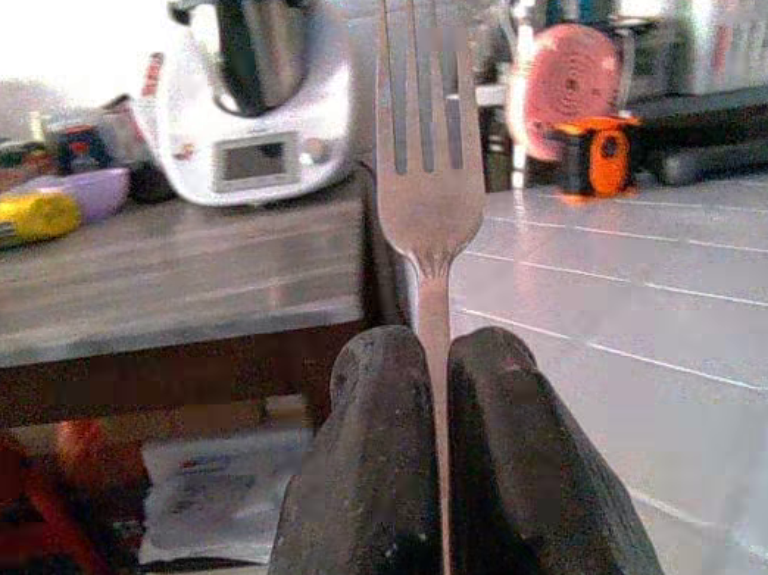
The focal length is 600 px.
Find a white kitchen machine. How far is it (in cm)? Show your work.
Pixel: (252, 109)
Edge pixels: (155, 93), (353, 93)
Span in pixels = 353 - 155 = 198 px
Real span ≈ 30.4 cm
Distance from the camera = focal length × real span / span in pixels = 600 × 30.4 / 198 = 92.1 cm
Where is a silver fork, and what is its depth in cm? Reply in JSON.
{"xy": [428, 209], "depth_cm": 12.7}
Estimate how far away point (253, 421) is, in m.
1.12
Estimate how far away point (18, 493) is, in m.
0.94
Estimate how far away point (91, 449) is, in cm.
115.0
